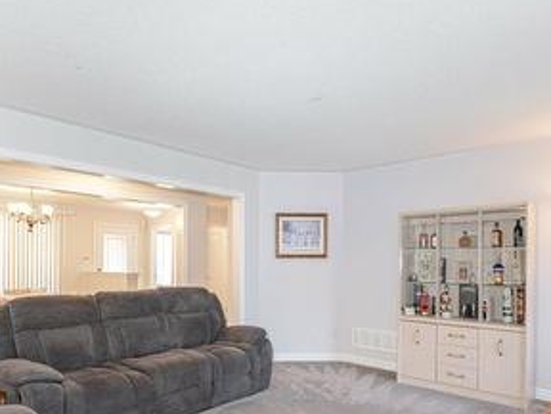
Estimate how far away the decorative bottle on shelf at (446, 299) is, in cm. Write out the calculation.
Endpoints: (444, 285), (447, 318)
True size ≈ 36.2 cm
Size in pixels = √((447 - 444)² + (318 - 285)²) = 33 px
Focal length ≈ 420 px
Depth = focal length · true size / size in pixels = 420 · 36.2 / 33 = 460.7 cm
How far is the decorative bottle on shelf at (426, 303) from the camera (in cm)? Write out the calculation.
Endpoints: (426, 290), (425, 315)
True size ≈ 28.0 cm
Size in pixels = √((426 - 425)² + (315 - 290)²) = 25 px
Depth = focal length · true size / size in pixels = 420 · 28.0 / 25 = 470.4 cm
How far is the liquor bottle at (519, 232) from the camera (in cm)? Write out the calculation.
Endpoints: (517, 219), (519, 247)
True size ≈ 27.0 cm
Size in pixels = √((519 - 517)² + (247 - 219)²) = 28 px
Depth = focal length · true size / size in pixels = 420 · 27.0 / 28 = 405.0 cm
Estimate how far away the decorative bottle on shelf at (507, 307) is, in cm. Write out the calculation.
Endpoints: (506, 287), (507, 323)
True size ≈ 35.1 cm
Size in pixels = √((507 - 506)² + (323 - 287)²) = 36 px
Depth = focal length · true size / size in pixels = 420 · 35.1 / 36 = 409.5 cm
